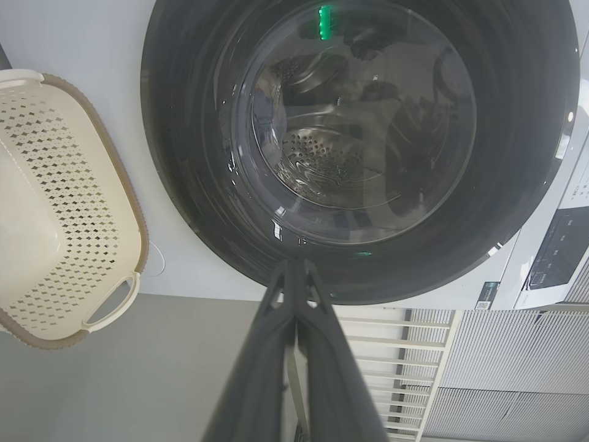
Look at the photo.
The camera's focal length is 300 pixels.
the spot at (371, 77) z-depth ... 13.2 inches
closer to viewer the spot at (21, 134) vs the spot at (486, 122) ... The spot at (486, 122)
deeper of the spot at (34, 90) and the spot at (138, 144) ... The spot at (138, 144)
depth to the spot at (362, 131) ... 14.9 inches
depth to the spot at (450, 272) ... 15.1 inches
